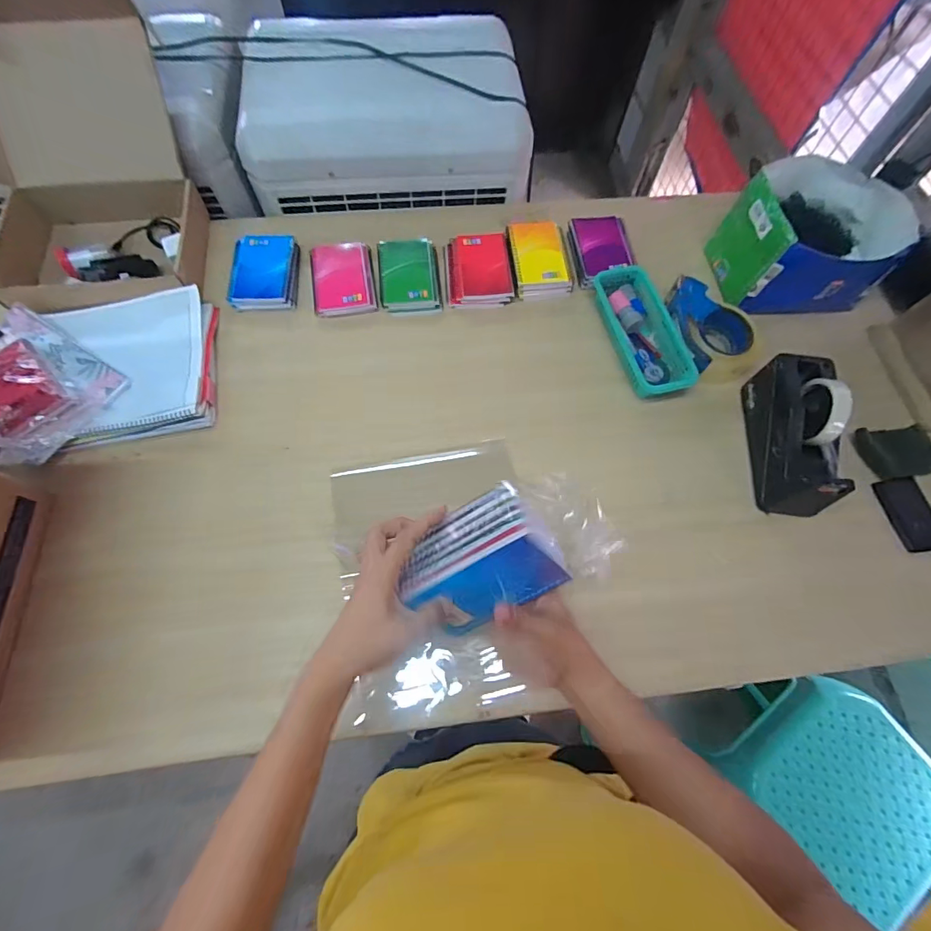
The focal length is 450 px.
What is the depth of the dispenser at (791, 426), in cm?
60.4
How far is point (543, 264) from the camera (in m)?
0.739
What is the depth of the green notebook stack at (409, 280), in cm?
74.2
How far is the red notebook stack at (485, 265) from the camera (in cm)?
74.6
